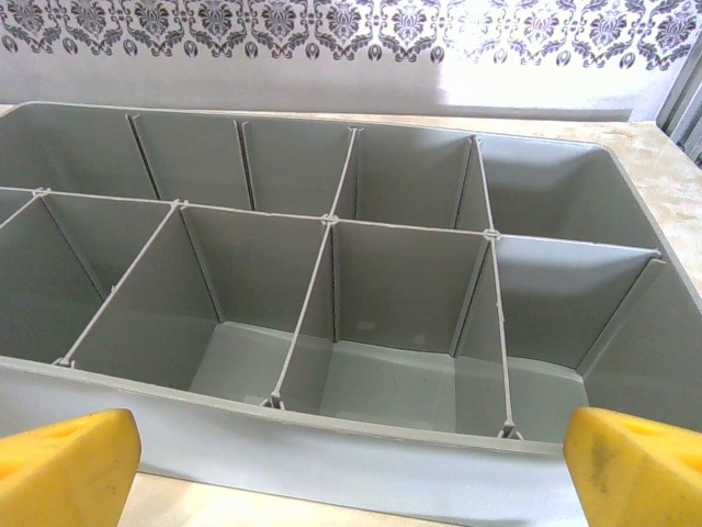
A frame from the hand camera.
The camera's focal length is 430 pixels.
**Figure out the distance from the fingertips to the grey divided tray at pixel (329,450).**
Around 2.8 cm

